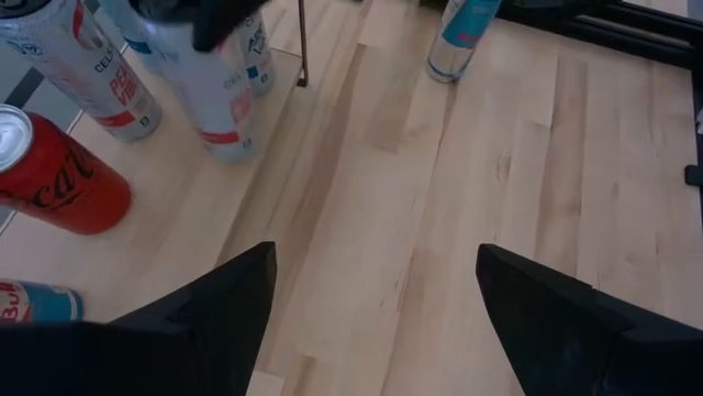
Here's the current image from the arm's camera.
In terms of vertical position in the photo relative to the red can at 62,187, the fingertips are further down.
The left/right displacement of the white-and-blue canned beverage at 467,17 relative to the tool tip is 109 mm right.
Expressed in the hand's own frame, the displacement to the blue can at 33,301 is 244 mm left, 100 mm down and 118 mm forward.
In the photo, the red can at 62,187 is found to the left of the gripper.
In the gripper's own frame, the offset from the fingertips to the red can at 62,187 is 223 mm left, 22 mm down and 147 mm forward.
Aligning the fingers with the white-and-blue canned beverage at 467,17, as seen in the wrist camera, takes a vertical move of 111 mm up.
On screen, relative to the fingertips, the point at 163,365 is lower.
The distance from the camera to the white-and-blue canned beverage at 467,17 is 374 mm.
